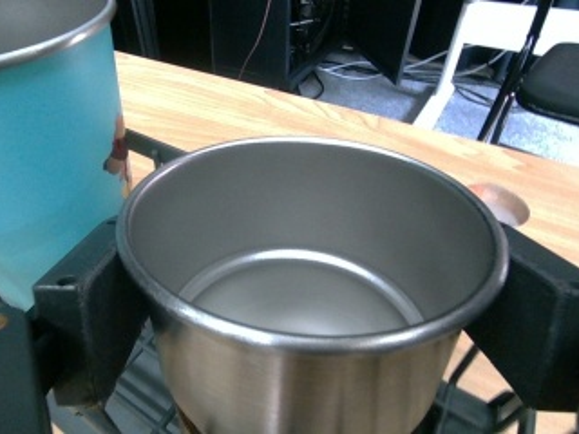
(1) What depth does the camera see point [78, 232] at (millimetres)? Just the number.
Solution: 125
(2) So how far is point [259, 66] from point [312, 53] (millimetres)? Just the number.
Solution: 457
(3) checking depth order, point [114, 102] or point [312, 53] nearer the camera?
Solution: point [114, 102]
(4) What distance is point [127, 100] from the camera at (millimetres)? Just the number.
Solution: 401
